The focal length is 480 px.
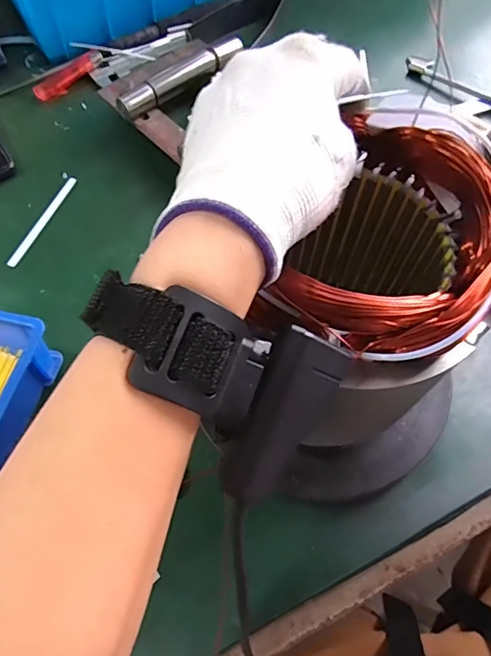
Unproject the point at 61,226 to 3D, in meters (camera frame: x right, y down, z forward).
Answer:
(-0.174, -0.094, 0.445)

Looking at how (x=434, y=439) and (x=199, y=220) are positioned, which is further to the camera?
(x=434, y=439)

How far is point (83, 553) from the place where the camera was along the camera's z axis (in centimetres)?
13.2

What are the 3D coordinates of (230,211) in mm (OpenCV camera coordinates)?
(-5, -38, 160)

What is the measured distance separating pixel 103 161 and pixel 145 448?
409 mm

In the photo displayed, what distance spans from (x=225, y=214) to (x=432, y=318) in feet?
0.327

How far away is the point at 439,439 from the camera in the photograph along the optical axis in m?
0.349

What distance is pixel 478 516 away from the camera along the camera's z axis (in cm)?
33.3

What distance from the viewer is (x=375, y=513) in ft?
1.060

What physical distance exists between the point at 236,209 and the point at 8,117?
0.464m

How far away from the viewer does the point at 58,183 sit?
0.466 m

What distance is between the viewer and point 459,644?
471 mm

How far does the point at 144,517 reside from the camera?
0.478 ft

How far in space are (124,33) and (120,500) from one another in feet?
1.935

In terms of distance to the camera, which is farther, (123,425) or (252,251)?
(252,251)

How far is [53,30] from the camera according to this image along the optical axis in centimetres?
52.6

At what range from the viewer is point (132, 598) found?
5.86 inches

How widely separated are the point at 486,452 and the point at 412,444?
6.1cm

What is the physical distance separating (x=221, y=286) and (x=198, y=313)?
1.3cm

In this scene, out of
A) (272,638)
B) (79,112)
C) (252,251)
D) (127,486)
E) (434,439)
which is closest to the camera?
(127,486)

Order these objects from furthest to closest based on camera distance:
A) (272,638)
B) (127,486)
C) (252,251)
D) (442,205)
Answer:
(272,638) > (442,205) > (252,251) > (127,486)

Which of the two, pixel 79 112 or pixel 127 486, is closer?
pixel 127 486

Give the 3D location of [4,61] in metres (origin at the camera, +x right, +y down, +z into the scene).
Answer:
(-0.275, -0.300, 0.541)
